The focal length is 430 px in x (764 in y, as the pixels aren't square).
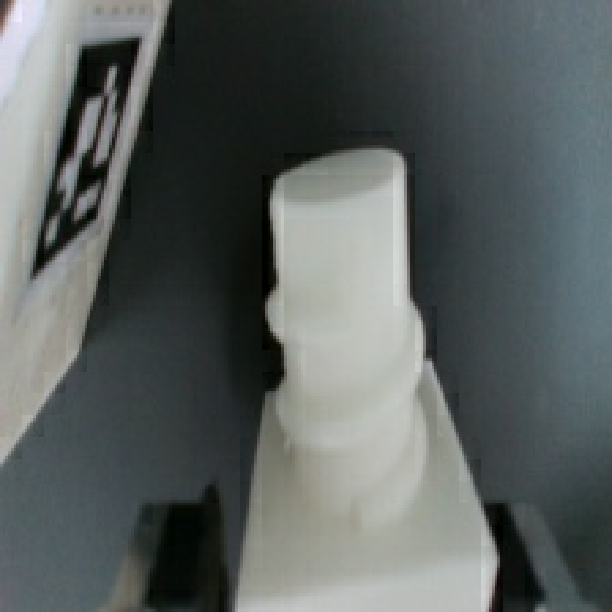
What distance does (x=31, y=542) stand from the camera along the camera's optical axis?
103mm

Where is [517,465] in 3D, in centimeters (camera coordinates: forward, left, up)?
(9.7, -4.6, -2.1)

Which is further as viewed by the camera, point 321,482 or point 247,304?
point 247,304

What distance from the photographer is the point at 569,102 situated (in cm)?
8.2

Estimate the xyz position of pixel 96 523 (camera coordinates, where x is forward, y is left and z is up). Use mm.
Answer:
(101, 50, -29)

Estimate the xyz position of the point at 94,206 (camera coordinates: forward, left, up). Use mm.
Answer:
(75, 37, 9)

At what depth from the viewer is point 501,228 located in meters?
0.087

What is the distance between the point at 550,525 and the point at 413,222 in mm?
53

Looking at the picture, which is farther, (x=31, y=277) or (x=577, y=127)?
(x=577, y=127)

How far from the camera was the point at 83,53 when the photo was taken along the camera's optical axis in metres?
0.056

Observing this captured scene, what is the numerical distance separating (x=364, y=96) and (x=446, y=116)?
0.016m

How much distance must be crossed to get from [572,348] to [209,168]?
7.8 centimetres

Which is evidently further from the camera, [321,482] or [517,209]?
[517,209]

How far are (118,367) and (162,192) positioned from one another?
25mm

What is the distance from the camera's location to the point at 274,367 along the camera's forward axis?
0.305ft

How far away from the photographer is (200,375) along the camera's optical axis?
94 millimetres

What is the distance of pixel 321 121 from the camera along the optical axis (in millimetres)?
83

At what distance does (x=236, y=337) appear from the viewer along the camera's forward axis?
0.302 ft

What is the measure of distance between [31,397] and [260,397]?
0.139 feet

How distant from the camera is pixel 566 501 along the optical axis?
3.88 inches
